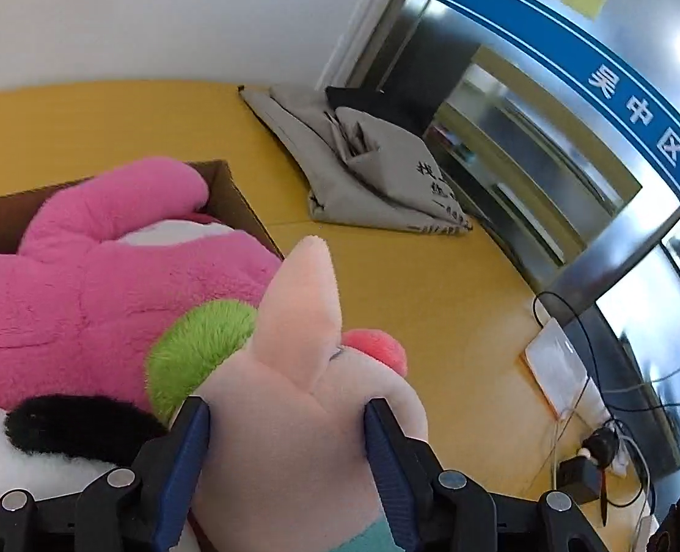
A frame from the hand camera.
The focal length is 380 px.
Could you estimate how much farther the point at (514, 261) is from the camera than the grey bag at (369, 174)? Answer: 7.3 in
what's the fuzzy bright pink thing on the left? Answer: a plush toy
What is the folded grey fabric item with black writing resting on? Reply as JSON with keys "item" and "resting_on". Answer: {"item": "folded grey fabric item", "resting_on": "yellow tabletop"}
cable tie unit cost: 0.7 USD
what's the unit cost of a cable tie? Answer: 0.7 USD
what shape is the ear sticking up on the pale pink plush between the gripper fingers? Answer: It's a long, upright ear that tapers to a rounded tip.
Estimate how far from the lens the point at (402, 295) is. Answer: 16.5 in
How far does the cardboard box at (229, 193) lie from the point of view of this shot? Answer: 10.4 in
